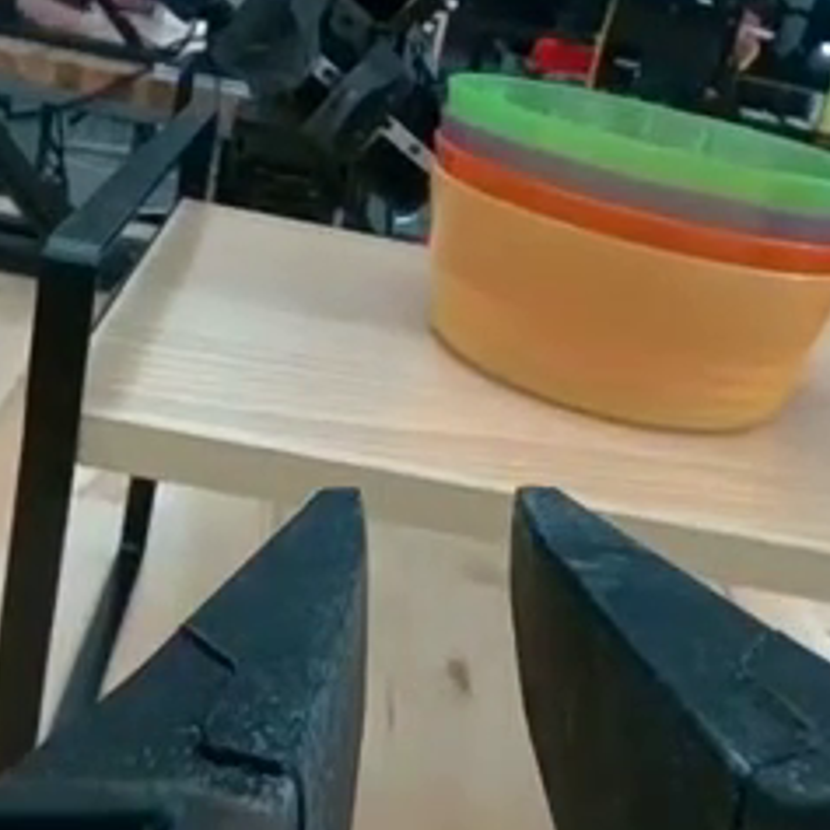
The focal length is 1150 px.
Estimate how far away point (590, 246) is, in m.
0.254
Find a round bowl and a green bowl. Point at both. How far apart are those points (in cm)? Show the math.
Round bowl: pixel (653, 337), depth: about 26.1 cm
Green bowl: pixel (667, 155), depth: about 24.6 cm
Gap across the image: about 3.9 cm
Depth gap = 26.1 - 24.6 = 1.5 cm
Total distance = sqrt(gap across the image^2 + depth gap^2) = sqrt(3.9^2 + 1.5^2) = 4.2 cm
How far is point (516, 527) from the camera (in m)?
0.103
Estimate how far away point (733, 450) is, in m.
0.274
